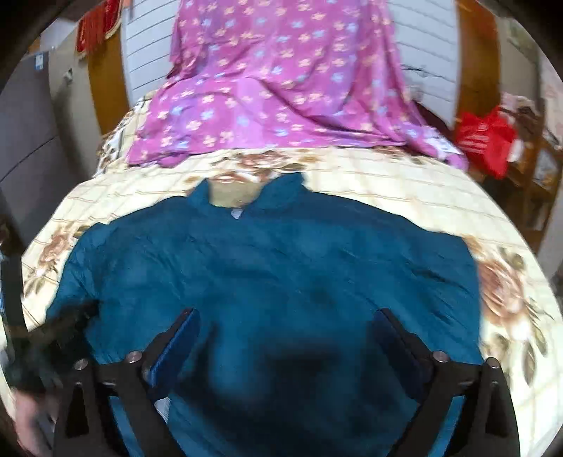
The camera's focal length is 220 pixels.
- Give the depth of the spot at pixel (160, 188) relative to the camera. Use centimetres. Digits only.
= 42.9
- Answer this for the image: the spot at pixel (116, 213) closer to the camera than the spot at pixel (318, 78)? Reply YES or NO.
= YES
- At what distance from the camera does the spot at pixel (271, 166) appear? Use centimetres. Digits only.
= 46.1
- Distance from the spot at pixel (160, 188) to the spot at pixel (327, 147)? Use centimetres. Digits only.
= 45.0
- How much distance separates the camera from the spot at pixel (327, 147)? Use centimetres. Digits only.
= 55.0
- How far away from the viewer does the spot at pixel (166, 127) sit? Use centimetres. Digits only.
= 54.6
